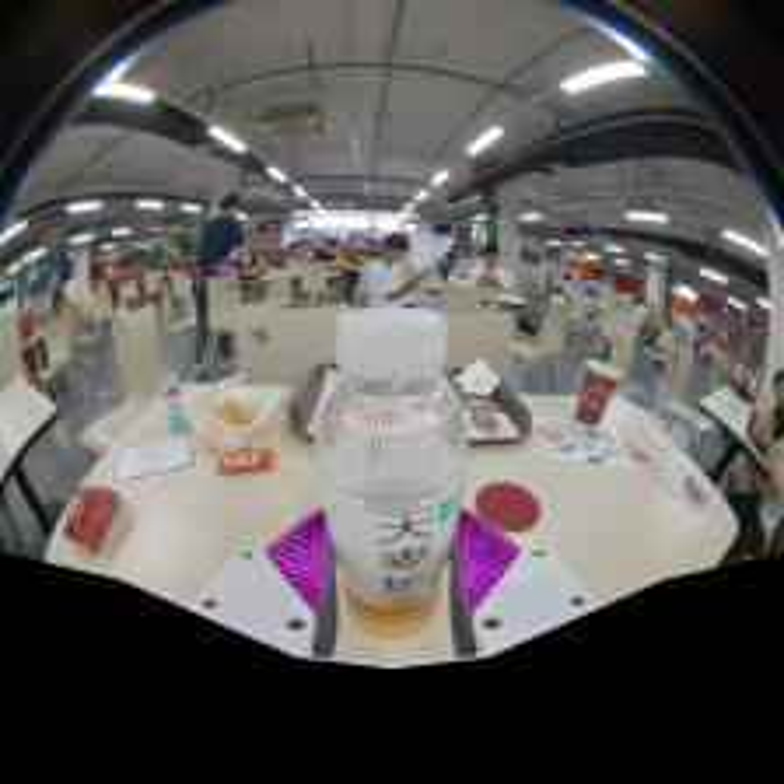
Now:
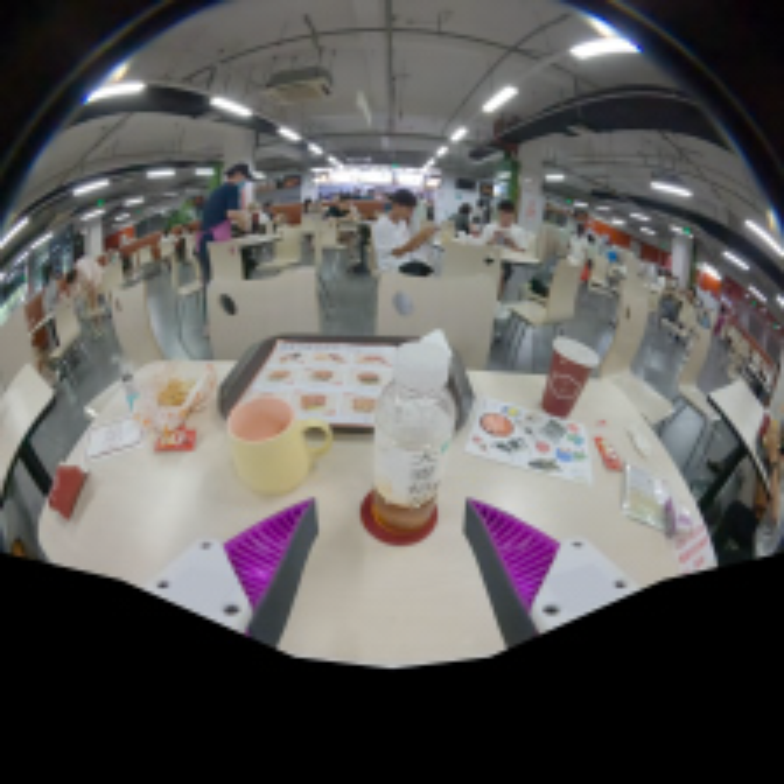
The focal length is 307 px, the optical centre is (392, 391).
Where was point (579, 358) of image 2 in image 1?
[608, 373]
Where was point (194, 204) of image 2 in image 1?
[177, 243]
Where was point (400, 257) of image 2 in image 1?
[394, 300]
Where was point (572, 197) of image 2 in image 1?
[546, 236]
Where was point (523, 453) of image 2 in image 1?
[577, 453]
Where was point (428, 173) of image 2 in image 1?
[406, 218]
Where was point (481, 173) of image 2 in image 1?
[457, 217]
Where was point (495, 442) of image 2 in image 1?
[555, 446]
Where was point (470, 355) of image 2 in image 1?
hidden
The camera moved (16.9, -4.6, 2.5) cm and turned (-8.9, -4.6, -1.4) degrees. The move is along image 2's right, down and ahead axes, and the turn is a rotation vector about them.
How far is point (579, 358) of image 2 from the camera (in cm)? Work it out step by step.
In image 1: (608, 373)
Lens distortion: too large to triangulate
Depth by eye ≈ 43.4 cm
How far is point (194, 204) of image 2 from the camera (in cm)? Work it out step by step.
In image 1: (177, 243)
Lens distortion: too large to triangulate
Depth by eye ≈ 480.1 cm
